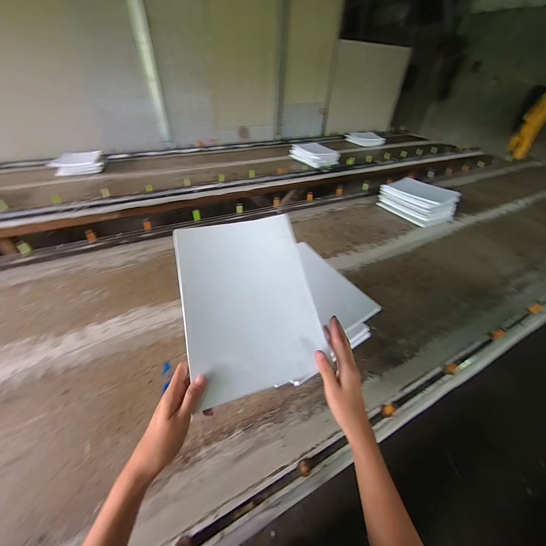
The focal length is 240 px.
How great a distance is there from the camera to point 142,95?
189.0 centimetres

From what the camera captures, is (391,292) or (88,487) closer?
(88,487)

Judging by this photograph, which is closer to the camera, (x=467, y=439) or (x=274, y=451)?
(x=274, y=451)

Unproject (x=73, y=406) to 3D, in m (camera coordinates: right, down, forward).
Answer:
(-0.403, 0.270, 0.477)

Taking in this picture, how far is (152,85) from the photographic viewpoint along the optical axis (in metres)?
1.852

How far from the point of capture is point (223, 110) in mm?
2095

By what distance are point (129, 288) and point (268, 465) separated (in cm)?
60.4

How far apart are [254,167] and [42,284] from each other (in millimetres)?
1215

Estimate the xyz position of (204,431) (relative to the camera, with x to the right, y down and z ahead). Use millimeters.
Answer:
(-132, 305, 454)

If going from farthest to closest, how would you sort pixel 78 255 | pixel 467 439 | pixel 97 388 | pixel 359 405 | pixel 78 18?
pixel 78 18 → pixel 467 439 → pixel 78 255 → pixel 97 388 → pixel 359 405

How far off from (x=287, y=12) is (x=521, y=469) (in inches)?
125.05

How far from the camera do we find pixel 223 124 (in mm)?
2156

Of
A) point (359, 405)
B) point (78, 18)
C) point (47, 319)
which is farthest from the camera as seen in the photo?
point (78, 18)

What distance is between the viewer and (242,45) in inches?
74.80

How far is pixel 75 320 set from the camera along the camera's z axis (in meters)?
0.637

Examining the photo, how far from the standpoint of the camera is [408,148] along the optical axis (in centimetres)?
195.8

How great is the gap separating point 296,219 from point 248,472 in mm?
944

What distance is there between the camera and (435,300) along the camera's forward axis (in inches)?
29.63

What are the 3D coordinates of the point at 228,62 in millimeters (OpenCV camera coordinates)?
(-366, -1717, 1926)

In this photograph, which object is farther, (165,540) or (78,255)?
(78,255)

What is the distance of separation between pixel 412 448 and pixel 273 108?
2.858m

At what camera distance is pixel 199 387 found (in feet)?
0.972

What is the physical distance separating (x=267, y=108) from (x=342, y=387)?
2.652 metres
